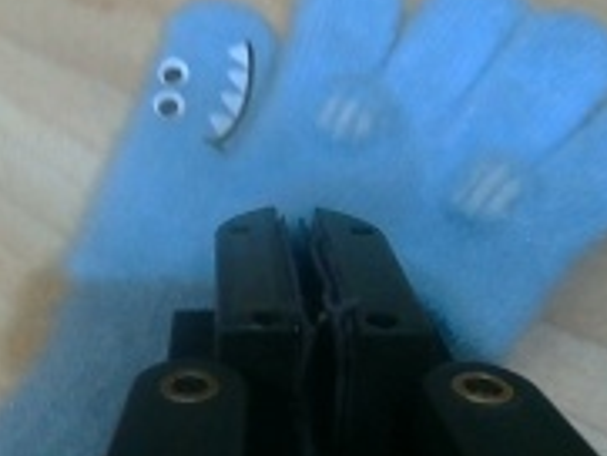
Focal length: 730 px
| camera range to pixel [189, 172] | 112 millimetres |
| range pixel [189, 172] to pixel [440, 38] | 53 millimetres |
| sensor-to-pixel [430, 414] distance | 71 millimetres |
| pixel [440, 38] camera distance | 133 millimetres |
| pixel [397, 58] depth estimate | 130 millimetres |
